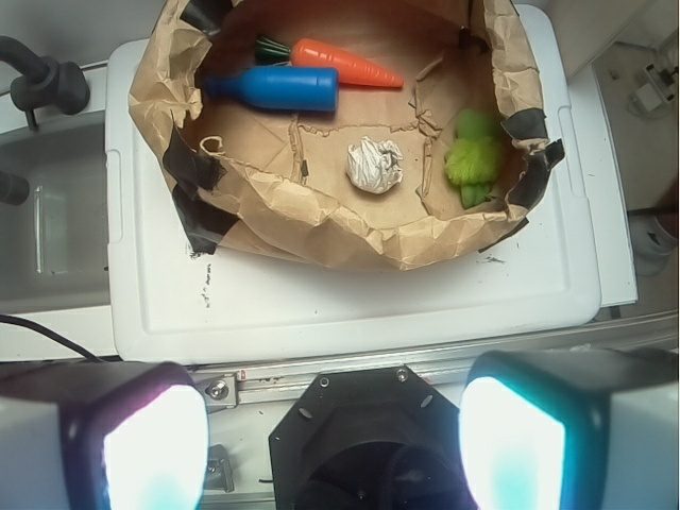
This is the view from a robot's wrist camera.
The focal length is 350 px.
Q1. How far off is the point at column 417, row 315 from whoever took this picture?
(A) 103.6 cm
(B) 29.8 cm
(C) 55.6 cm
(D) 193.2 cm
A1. B

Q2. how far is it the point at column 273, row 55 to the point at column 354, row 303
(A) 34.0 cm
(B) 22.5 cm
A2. B

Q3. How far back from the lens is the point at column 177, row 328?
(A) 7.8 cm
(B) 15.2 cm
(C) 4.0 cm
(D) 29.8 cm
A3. D

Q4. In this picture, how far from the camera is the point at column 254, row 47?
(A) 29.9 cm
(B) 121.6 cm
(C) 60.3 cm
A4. A

